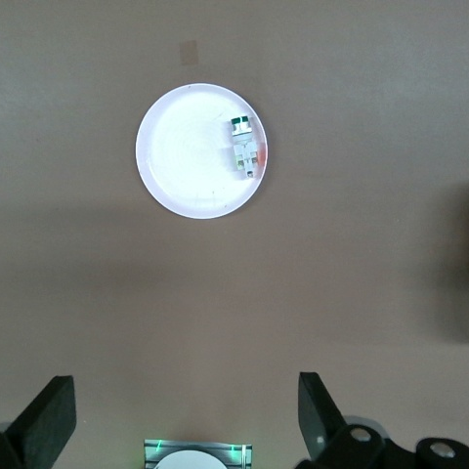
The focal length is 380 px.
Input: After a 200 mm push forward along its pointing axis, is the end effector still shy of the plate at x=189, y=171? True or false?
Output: true
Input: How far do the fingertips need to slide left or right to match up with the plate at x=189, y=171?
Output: 26 mm to the left
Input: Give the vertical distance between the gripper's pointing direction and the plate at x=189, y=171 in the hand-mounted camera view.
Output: 126 mm up
